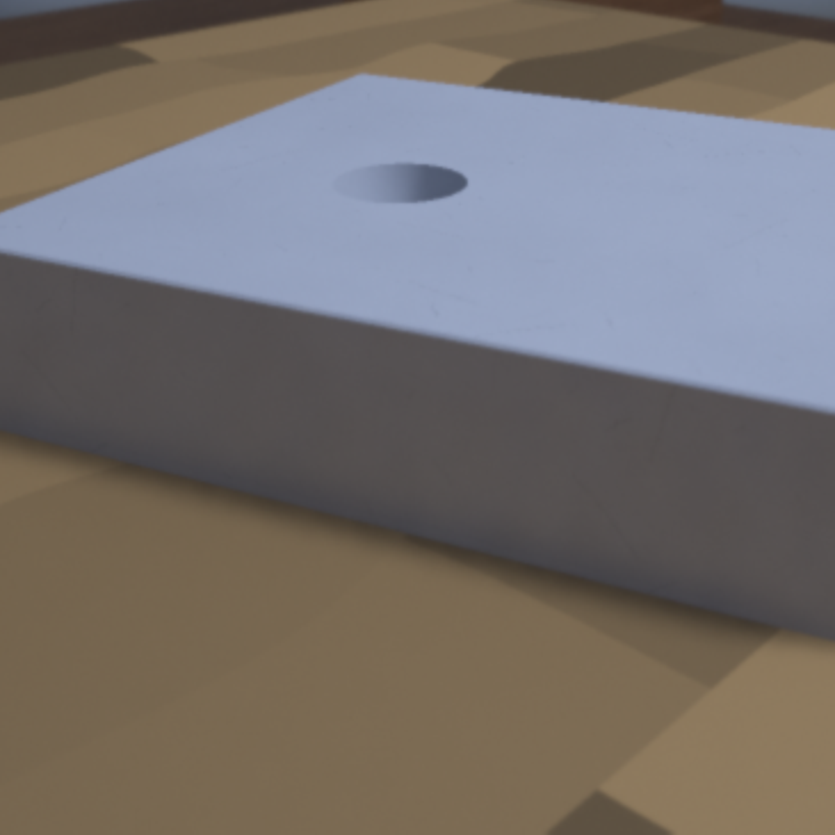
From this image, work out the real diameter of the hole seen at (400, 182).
0.025 m

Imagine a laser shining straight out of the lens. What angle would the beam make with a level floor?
27°

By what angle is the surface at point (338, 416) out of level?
90°

